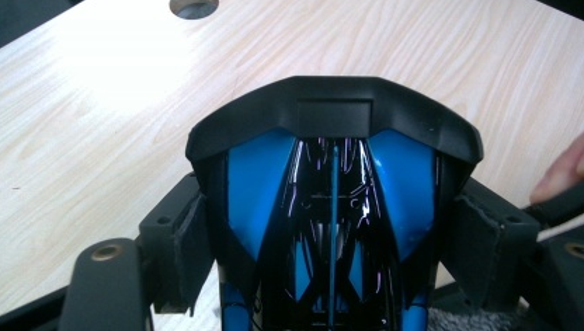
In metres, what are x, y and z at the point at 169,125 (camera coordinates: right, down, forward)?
(-0.100, -0.033, 0.248)

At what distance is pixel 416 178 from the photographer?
7.1 cm

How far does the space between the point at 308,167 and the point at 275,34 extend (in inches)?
10.29

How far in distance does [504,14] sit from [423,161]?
36.7 cm

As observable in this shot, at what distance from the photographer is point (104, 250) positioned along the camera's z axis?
66 millimetres

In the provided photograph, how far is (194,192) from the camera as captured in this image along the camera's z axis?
80 millimetres

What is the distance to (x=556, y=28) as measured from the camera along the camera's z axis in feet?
1.07

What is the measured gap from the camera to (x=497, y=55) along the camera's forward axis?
11.90 inches

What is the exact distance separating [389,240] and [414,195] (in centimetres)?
1.3

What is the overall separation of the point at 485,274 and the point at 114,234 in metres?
0.22

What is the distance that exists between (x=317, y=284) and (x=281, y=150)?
0.115 ft

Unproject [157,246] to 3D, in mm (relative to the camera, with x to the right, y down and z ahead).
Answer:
(-29, 18, 66)

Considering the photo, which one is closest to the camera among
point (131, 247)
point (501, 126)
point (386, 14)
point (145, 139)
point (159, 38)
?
point (131, 247)

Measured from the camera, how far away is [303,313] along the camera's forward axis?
0.08 m

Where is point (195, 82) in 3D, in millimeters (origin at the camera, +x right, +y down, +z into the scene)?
(-85, -73, 268)

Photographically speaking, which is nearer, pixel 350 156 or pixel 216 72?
pixel 350 156

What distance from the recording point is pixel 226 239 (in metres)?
0.08

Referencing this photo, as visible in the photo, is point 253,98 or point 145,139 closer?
point 253,98

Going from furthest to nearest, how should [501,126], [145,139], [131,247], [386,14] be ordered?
[386,14] > [501,126] > [145,139] > [131,247]

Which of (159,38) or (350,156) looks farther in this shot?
(159,38)

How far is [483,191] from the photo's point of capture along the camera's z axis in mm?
74

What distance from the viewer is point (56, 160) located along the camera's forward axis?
0.23 m
